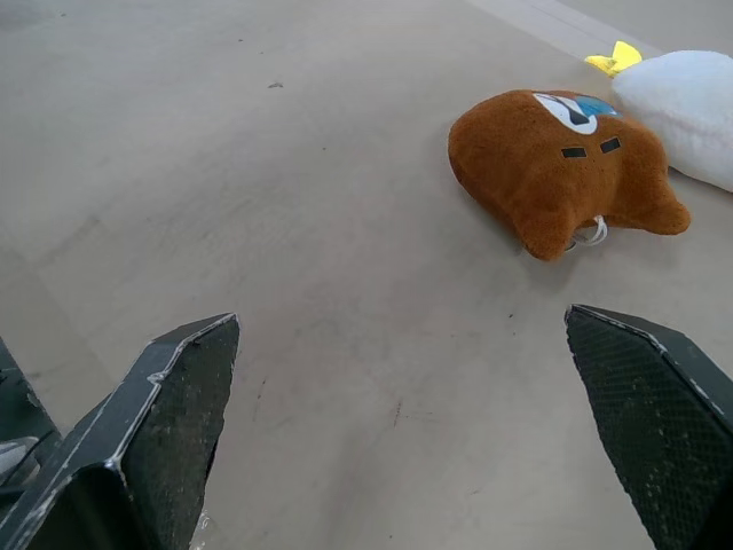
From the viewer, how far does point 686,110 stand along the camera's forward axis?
0.737 feet

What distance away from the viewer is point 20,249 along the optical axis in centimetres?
19.8

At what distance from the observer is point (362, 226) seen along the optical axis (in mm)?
216

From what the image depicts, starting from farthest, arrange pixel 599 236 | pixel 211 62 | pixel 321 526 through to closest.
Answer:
pixel 211 62, pixel 599 236, pixel 321 526

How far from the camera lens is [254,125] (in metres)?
0.251

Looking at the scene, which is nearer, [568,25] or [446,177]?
[446,177]

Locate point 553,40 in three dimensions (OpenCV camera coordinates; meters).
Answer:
(0.140, -0.170, 0.323)

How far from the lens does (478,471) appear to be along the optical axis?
158 millimetres

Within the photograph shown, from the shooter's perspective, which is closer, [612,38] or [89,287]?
[89,287]

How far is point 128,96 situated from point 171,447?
0.828ft

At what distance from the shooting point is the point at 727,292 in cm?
20.4

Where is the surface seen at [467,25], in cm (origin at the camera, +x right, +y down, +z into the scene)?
(7.9, -18.2, 32.6)

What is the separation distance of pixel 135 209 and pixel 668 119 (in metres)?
0.271

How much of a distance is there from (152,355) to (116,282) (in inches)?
5.42

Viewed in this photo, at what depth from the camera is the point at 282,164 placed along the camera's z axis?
0.771 feet

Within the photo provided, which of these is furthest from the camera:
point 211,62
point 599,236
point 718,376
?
point 211,62

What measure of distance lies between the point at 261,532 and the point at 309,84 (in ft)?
0.782

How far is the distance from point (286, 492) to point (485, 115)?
178 mm

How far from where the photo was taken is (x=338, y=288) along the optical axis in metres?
0.197

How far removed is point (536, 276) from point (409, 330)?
0.066m

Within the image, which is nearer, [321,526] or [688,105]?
[321,526]

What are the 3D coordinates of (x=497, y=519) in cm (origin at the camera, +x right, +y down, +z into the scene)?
(4.6, 8.1, 14.9)

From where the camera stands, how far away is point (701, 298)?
201 millimetres
